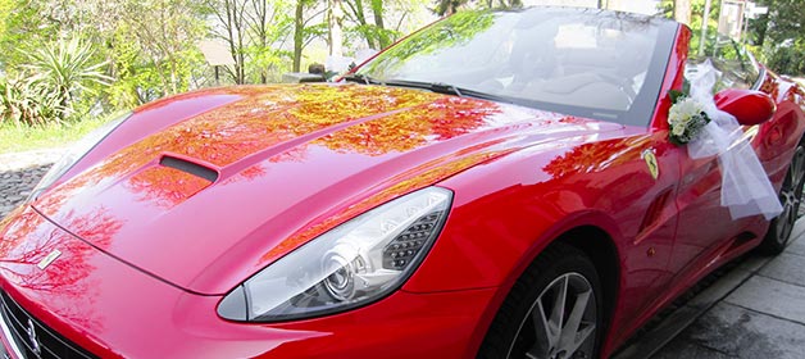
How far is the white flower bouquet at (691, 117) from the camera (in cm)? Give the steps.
Edge pixels: (683, 92), (683, 145)
Real span: about 19.2 cm
Apparent span = 145 - 92 = 53 px
Focal length: about 590 px
Distance from the camera = focal length * real span / apparent span = 590 * 19.2 / 53 = 213.7 cm
